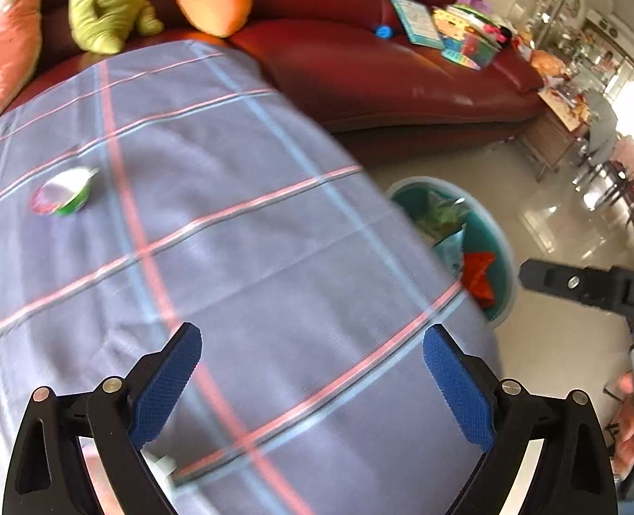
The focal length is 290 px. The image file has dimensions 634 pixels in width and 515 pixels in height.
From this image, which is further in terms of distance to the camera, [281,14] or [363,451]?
[281,14]

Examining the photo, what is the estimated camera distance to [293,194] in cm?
23.5

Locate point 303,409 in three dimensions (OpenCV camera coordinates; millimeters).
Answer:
(-8, 93, 157)

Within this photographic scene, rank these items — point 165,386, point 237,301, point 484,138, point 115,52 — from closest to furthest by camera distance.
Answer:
point 165,386 < point 237,301 < point 115,52 < point 484,138

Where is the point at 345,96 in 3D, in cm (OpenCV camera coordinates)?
(6.5, -35.0, 54.7)

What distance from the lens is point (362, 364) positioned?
0.18 metres

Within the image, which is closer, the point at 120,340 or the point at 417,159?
the point at 120,340

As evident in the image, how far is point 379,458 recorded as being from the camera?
148 millimetres

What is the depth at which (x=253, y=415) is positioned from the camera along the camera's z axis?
14.8 centimetres

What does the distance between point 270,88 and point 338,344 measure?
31.9 cm

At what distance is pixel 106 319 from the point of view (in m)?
0.15

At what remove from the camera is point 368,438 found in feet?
0.51

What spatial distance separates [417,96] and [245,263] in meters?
0.70

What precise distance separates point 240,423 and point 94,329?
0.12 meters

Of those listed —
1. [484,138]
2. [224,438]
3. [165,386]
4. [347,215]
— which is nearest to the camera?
[165,386]

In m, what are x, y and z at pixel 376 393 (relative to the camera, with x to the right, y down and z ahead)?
(0.040, 0.090, 0.171)

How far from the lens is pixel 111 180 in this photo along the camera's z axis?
0.20 m

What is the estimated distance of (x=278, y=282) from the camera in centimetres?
19.3

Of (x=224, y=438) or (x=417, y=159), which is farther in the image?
(x=417, y=159)

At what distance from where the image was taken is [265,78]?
0.49 m

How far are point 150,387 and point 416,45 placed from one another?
1.35 m

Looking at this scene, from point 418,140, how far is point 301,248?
78.2 cm

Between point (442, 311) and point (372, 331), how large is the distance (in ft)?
0.22
